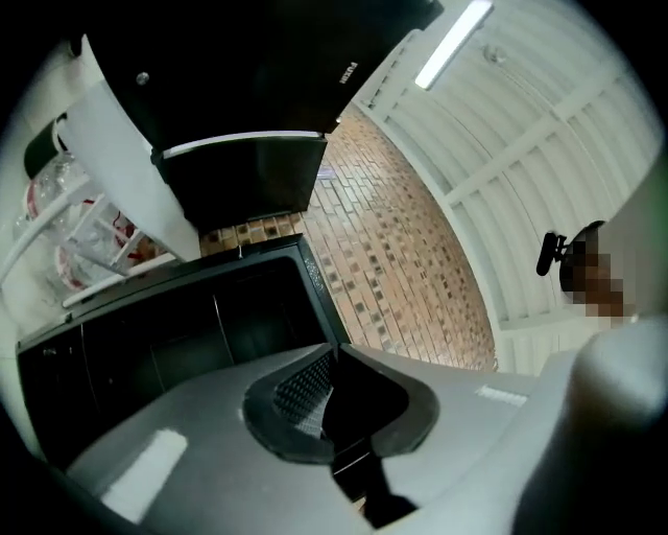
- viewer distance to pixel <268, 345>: 44 cm.
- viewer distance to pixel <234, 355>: 39 cm.
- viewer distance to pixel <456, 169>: 132 cm.
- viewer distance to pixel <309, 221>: 72 cm.
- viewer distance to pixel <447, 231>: 114 cm.
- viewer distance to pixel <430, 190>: 129 cm.
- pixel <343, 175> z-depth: 92 cm.
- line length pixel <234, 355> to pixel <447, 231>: 156 cm.
